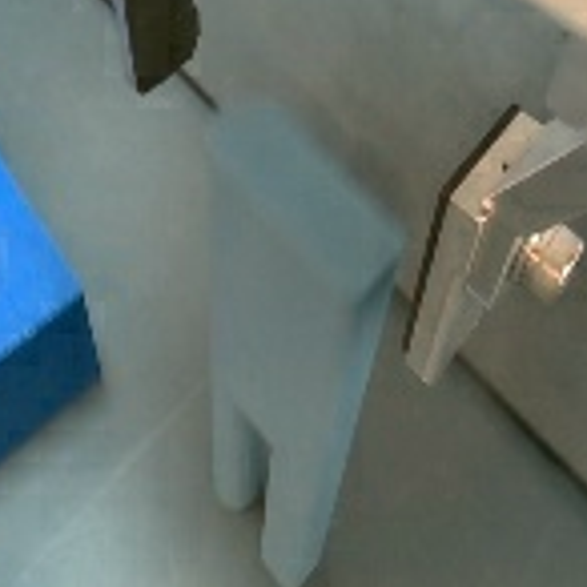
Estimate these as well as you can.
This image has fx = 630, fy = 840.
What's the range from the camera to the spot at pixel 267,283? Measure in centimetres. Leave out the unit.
15.3

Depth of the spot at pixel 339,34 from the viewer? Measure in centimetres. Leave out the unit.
33.2

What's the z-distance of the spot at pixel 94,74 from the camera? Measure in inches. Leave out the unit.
15.1

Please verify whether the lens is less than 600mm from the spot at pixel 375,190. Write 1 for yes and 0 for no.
1

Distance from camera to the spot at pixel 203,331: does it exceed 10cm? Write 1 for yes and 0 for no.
1

